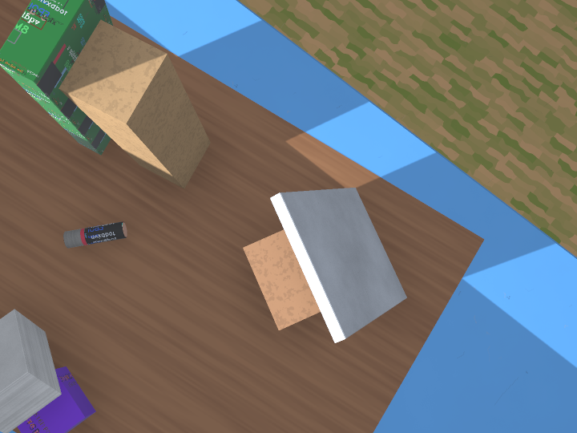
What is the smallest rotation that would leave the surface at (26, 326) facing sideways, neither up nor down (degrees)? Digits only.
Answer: 0
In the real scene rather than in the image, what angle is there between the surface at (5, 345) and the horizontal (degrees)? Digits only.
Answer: 39
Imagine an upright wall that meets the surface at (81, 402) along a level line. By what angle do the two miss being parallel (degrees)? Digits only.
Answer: 1
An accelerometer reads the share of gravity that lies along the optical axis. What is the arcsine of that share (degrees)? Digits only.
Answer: 81
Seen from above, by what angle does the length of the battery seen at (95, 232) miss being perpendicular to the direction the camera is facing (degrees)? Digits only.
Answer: 10
